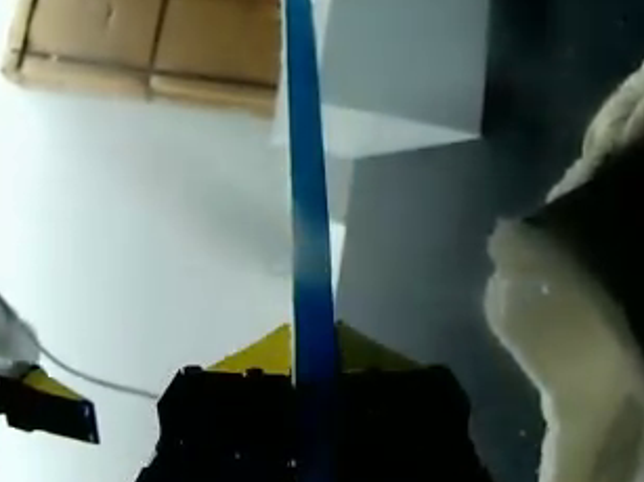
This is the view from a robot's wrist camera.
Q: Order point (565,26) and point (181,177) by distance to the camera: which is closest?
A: Point (565,26)
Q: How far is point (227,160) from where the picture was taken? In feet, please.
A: ~4.9 feet
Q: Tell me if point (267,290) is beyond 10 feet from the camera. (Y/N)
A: N
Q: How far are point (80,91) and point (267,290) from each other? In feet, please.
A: ~3.2 feet
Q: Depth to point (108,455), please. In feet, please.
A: ~5.0 feet
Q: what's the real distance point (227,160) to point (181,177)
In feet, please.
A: ~0.6 feet
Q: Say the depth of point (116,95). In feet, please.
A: ~4.4 feet
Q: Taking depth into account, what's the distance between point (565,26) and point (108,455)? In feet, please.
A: ~6.4 feet
